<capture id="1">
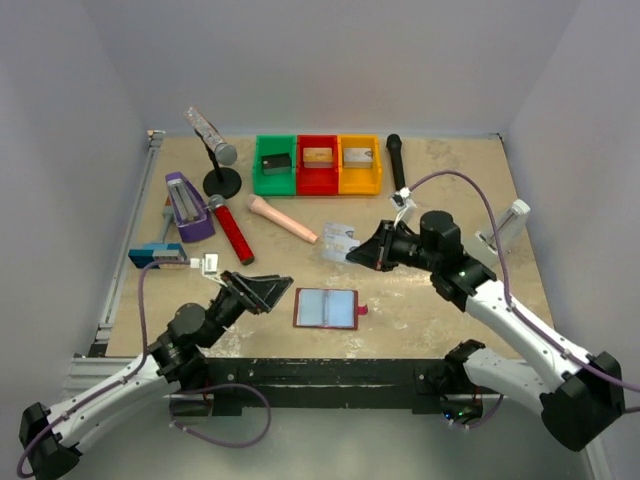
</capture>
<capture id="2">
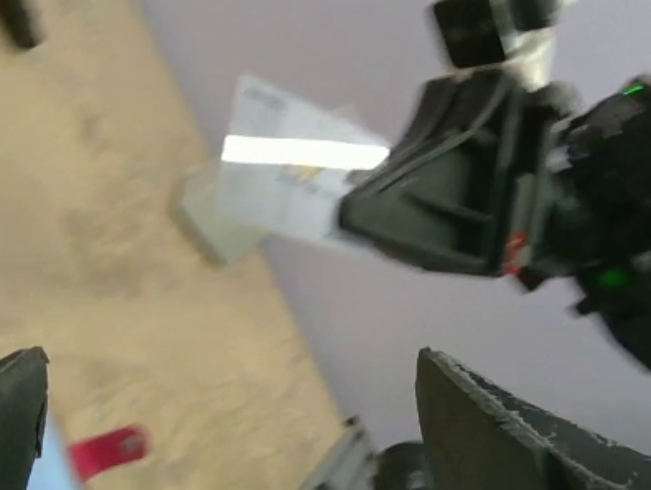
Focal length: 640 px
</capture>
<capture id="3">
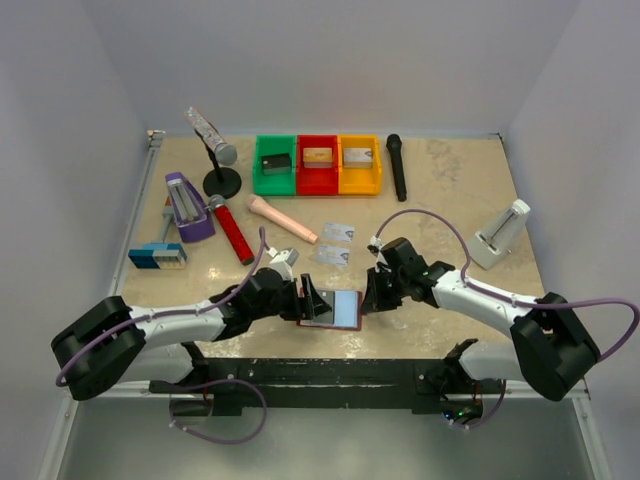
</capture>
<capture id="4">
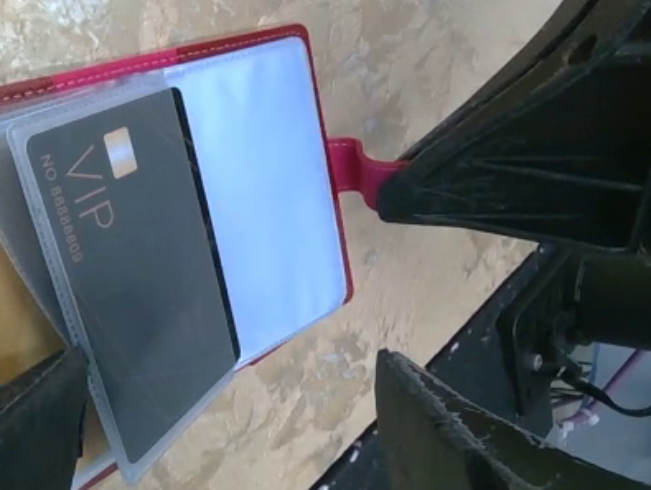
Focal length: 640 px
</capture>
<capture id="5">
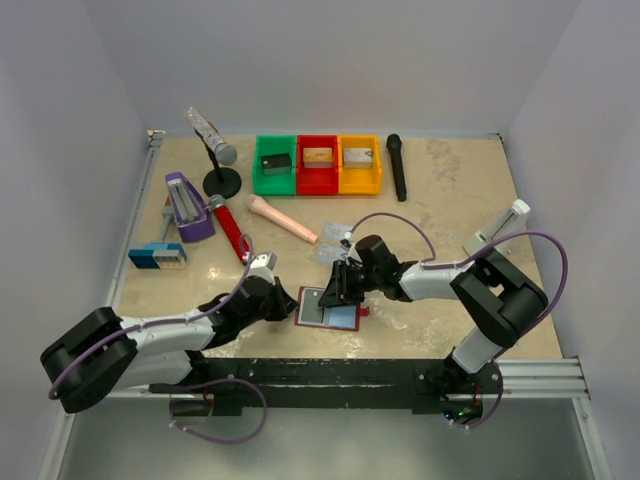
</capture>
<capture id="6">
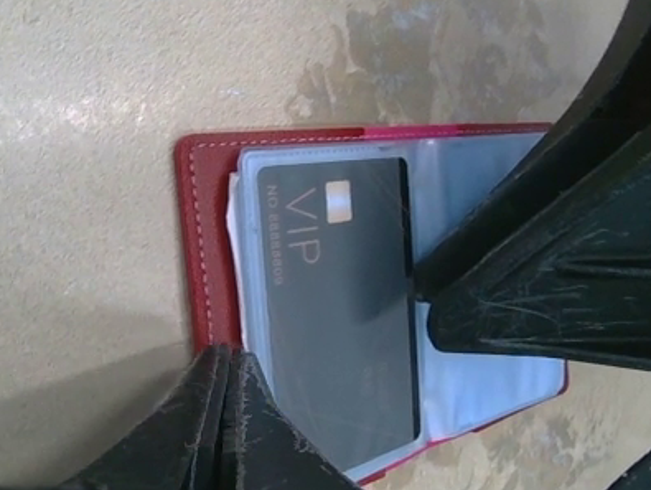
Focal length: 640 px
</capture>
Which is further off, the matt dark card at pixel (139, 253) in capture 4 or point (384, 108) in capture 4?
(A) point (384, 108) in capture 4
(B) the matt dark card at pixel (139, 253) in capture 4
A
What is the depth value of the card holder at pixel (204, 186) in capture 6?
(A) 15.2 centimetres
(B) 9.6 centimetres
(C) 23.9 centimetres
A
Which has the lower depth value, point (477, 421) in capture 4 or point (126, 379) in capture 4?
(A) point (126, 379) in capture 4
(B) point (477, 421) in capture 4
B
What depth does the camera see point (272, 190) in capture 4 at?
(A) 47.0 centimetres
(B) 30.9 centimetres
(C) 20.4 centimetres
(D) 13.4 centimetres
C
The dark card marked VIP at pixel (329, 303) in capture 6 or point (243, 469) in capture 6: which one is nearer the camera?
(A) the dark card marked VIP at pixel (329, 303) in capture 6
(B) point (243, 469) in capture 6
B
